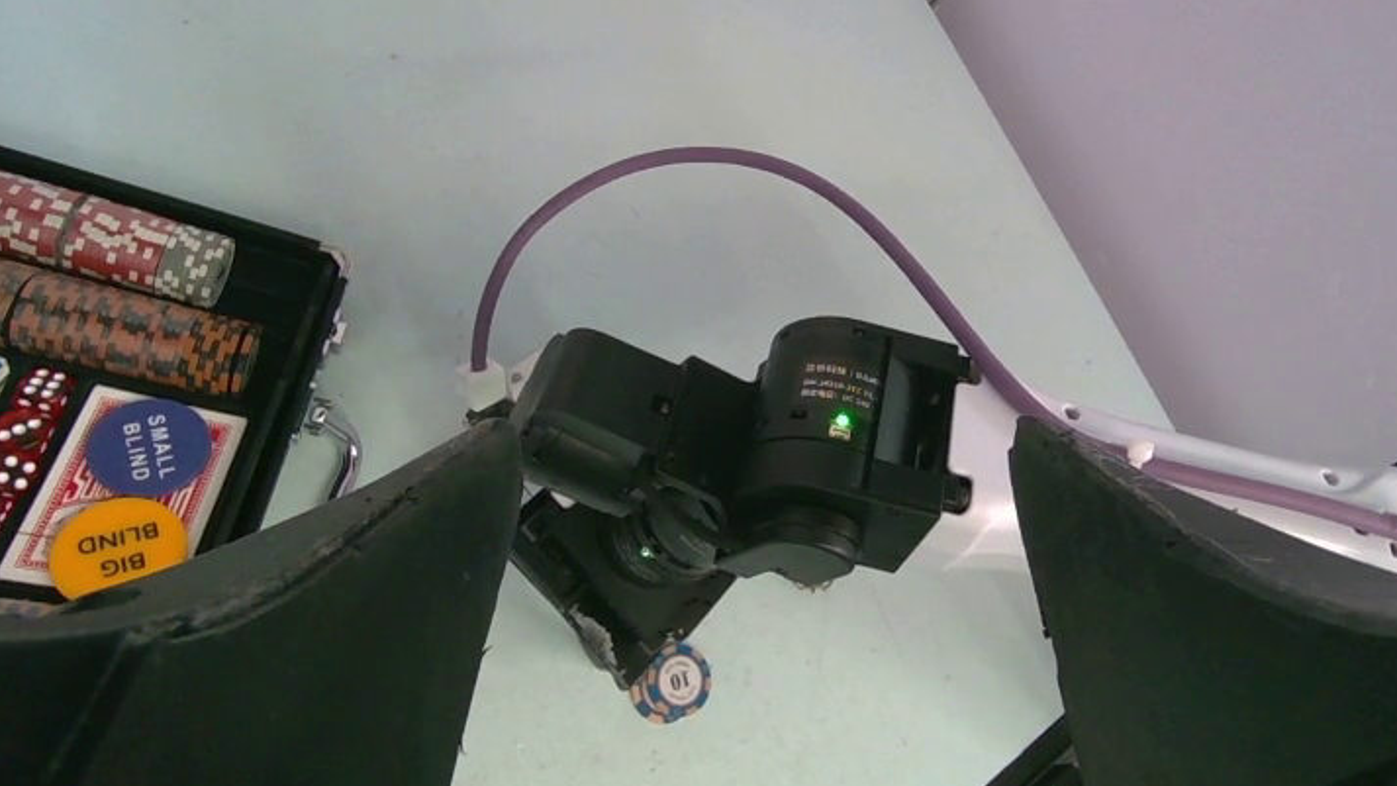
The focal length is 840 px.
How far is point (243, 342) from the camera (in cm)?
41.9
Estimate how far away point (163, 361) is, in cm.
39.8
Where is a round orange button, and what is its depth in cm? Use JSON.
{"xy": [118, 543], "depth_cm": 37.0}
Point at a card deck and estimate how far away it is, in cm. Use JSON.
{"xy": [73, 491], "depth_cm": 37.2}
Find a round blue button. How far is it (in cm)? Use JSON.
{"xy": [147, 442], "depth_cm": 39.1}
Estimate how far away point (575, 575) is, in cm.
39.9
